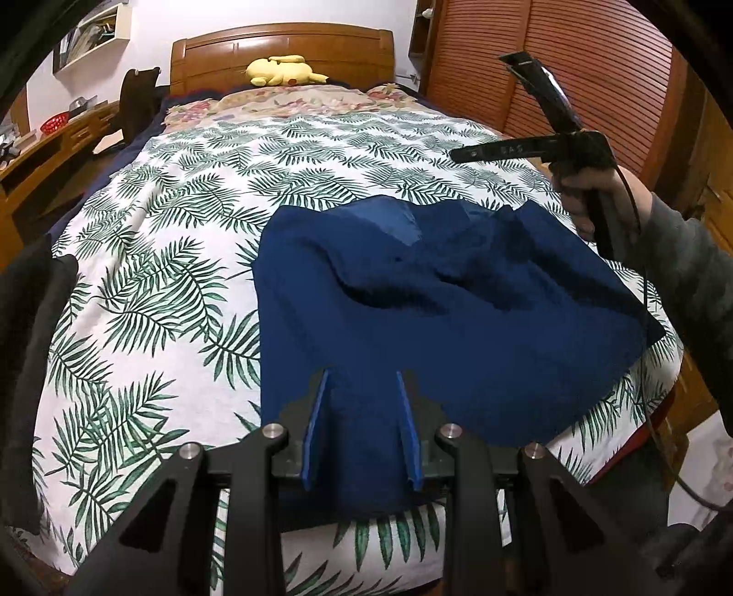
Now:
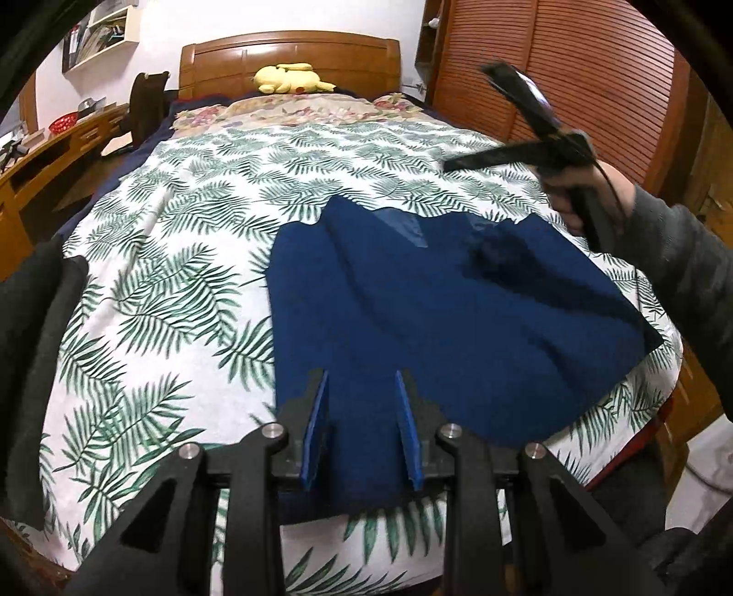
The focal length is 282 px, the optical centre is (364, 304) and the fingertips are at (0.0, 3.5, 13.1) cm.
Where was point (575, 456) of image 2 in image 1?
[577, 453]
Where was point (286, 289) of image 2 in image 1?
[273, 282]
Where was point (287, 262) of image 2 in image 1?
[276, 253]
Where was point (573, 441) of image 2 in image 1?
[575, 438]
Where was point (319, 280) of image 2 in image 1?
[305, 271]
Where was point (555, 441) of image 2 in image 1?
[557, 439]
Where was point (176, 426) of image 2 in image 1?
[160, 427]
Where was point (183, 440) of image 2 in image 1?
[168, 442]
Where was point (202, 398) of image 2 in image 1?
[186, 398]
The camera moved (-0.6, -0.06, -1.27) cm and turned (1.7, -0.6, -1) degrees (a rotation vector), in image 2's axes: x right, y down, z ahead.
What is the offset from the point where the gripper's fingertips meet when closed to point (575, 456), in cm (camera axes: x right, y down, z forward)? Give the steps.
Same point in image 1: (577, 453)
Lens distortion: too large to triangulate
Depth ≈ 17.0 cm
Right of the camera ≈ 18.9 cm
Down from the camera ≈ 13.6 cm
Offset = (right, down, depth) − fingertips = (18.9, 13.6, 17.0) − (0.0, 3.5, 13.1) = (18.9, 10.1, 3.9) cm
Is that point where the fingertips would close? no
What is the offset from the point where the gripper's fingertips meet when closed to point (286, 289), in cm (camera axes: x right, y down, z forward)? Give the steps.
Same point in image 1: (273, 282)
Lens distortion: too large to triangulate
Depth ≈ 22.2 cm
Right of the camera ≈ -6.3 cm
Down from the camera ≈ -1.2 cm
Offset = (right, down, depth) − fingertips = (-6.3, -1.2, 22.2) − (0.0, 3.5, 13.1) = (-6.3, -4.7, 9.1) cm
Is that point where the fingertips would close? no
